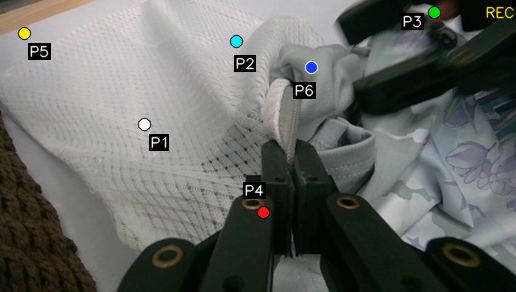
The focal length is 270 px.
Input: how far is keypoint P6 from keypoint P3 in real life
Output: 9.8 cm
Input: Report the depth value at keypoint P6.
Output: 11.3 cm
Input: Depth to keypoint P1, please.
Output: 21.7 cm
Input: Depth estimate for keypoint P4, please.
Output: 6.7 cm
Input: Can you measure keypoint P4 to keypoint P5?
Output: 37.6 cm
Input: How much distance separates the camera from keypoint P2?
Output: 28.8 cm
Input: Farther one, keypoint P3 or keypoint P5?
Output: keypoint P5
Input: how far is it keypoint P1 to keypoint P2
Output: 13.9 cm
